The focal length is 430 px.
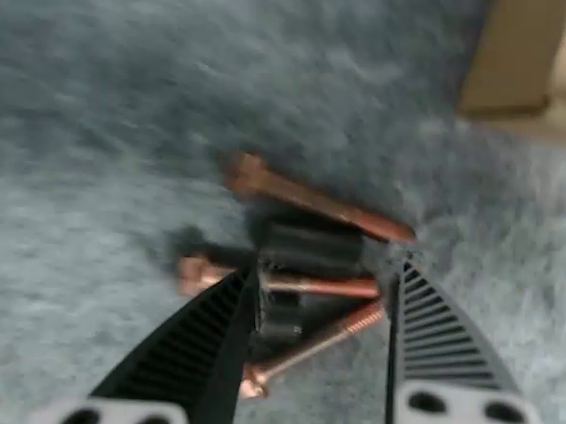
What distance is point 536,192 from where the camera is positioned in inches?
6.43

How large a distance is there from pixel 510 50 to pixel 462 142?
0.035 metres

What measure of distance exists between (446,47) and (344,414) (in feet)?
0.480

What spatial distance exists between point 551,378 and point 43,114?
0.721ft

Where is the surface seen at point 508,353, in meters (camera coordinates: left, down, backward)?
(-0.091, 0.057, -0.175)

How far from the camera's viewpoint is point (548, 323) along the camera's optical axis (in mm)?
173

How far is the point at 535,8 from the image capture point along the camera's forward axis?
4.95 inches

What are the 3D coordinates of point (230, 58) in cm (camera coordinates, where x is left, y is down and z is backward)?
(1.8, -5.3, -14.9)

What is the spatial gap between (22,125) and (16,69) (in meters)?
0.019

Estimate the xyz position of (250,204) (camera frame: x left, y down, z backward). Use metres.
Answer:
(0.012, -0.003, -0.159)

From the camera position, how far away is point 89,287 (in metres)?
0.163

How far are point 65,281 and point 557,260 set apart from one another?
188 mm

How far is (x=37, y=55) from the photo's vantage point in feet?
0.481

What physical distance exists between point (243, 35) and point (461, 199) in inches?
3.89

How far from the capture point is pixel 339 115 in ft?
0.506

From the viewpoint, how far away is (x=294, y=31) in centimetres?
14.8

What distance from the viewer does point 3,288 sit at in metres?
0.161

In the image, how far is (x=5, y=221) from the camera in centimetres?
15.6
